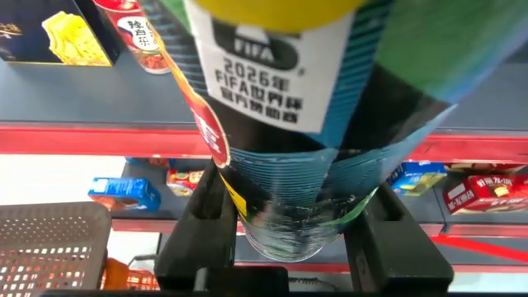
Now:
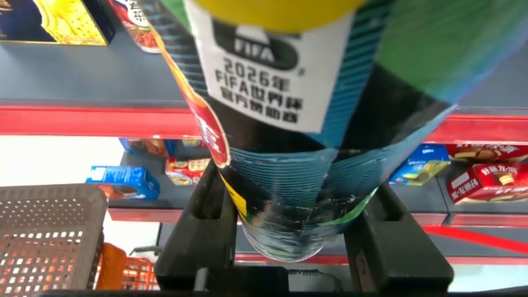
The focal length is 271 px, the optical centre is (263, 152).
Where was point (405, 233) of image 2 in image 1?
on the gripper
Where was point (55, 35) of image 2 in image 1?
[62, 56]
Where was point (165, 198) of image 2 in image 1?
[166, 209]
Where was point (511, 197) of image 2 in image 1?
[506, 208]
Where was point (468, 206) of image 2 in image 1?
[464, 217]
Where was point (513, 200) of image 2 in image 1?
[509, 211]
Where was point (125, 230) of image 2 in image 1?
[126, 240]
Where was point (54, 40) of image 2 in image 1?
[60, 61]
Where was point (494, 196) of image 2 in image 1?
[490, 207]
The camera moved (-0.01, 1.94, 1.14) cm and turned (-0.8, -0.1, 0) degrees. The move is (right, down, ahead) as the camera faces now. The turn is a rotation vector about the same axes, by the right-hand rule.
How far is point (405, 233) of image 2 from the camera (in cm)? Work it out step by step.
In image 1: it moves with the camera, so can't triangulate
Depth: about 7.7 cm
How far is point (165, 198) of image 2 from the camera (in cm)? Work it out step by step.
In image 1: (166, 209)
Lens distortion: small
Corrected for the turn = (166, 209) rotated by (0.8, 0.1, 0) degrees = (167, 205)
Shift in y = 205 - 198 = 7 px, too small to triangulate
Depth: about 66.9 cm
